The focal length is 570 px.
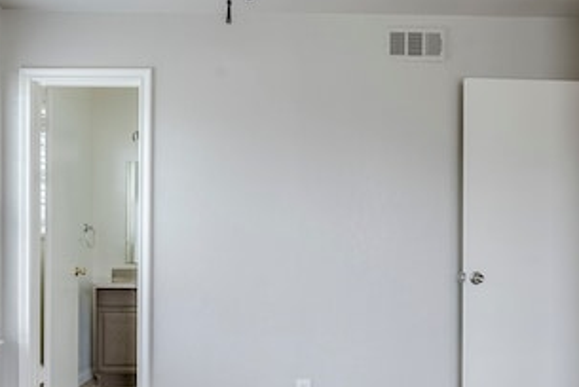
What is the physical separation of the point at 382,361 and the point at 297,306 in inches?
23.3

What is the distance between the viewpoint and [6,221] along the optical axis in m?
3.32

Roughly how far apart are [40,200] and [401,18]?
7.74ft

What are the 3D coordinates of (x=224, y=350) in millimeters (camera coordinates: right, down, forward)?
(-370, 913, 3275)

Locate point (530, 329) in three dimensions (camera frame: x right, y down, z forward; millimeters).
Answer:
(1354, 766, 3128)

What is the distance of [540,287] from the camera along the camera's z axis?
3.15 meters

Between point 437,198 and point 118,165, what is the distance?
2.68 m

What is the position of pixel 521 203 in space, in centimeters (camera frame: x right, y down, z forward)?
(130, 7, 318)

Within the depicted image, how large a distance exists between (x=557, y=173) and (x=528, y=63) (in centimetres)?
71

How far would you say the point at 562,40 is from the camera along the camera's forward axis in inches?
135

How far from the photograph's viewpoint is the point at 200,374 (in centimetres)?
326

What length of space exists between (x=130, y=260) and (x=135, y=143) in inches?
38.2

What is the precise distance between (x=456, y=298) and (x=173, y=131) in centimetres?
191

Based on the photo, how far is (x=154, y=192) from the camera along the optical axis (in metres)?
3.32

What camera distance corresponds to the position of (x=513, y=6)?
10.8 ft

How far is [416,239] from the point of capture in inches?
131

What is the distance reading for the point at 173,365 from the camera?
3.27m

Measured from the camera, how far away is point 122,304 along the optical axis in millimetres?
4248
